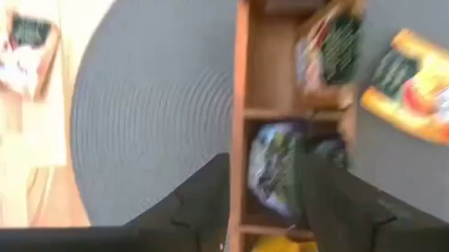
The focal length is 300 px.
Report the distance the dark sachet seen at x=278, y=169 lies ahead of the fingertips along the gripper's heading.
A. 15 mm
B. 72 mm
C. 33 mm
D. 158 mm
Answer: B
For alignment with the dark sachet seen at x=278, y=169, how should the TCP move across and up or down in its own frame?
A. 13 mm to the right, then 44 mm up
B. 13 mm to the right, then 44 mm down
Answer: B
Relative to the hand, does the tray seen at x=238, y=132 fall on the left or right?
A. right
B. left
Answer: B
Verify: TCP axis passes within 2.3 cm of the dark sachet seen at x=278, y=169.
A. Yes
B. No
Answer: B
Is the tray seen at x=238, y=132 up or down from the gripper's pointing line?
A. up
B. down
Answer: B
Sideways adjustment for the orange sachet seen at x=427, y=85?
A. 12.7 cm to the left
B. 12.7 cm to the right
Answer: B
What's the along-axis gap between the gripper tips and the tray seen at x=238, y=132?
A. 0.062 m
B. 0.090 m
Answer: B
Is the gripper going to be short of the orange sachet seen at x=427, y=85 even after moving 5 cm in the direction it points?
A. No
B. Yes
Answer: B
